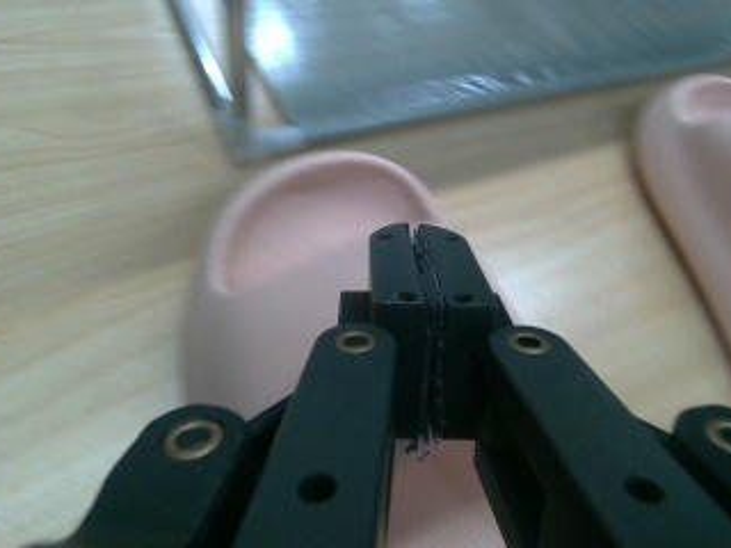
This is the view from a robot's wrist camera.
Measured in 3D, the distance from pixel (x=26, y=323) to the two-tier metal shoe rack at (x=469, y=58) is 0.269 m.
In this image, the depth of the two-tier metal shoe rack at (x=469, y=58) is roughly 0.303 m.
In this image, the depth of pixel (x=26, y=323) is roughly 0.180 m.
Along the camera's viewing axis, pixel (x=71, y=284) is 0.190 m out.
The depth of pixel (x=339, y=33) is 0.293 m.
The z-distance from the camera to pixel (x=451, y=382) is 0.085 m.
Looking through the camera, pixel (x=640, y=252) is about 0.249 m away.
